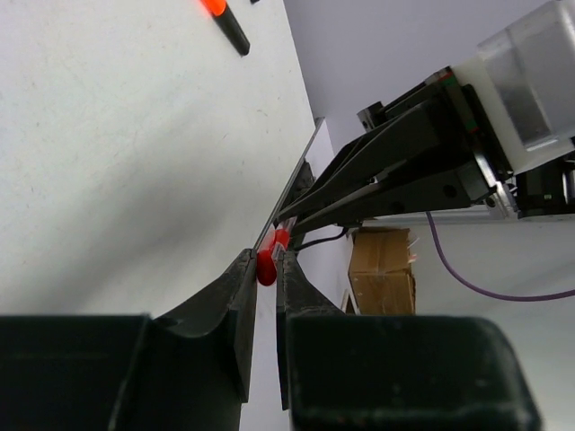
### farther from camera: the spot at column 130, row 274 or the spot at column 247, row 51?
spot at column 247, row 51

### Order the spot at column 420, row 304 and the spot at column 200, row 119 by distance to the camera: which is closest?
spot at column 200, row 119

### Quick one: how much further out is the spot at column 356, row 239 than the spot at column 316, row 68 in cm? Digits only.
33.8

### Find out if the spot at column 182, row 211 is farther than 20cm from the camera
yes

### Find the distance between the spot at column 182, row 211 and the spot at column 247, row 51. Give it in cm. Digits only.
26.3

